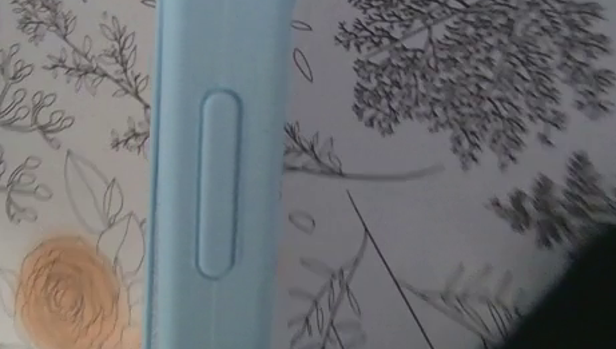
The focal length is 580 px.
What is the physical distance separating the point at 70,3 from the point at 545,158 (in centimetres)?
13.1

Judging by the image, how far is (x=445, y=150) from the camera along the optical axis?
139 millimetres

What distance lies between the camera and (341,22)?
143 mm

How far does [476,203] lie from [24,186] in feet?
0.417

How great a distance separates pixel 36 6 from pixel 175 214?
5.35 inches

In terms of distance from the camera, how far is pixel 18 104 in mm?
165

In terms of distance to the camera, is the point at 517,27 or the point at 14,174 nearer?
the point at 517,27

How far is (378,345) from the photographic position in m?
0.142

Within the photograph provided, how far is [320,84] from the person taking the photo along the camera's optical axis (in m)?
0.145

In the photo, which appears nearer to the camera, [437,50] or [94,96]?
[437,50]

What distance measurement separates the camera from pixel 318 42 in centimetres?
14.5

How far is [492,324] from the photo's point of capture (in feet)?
0.449

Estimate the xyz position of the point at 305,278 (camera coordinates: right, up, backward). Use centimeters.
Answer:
(-0.1, -2.7, -14.6)

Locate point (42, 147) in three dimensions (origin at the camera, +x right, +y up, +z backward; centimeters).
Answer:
(-8.0, 0.8, -16.3)

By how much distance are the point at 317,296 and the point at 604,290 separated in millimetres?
63

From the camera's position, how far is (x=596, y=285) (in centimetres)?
13.0

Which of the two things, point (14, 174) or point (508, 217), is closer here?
point (508, 217)

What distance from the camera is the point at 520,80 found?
5.31 inches

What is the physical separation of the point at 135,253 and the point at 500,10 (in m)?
0.110

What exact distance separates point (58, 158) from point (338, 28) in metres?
0.088

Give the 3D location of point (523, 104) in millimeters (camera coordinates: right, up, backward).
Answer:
(47, 15, -135)
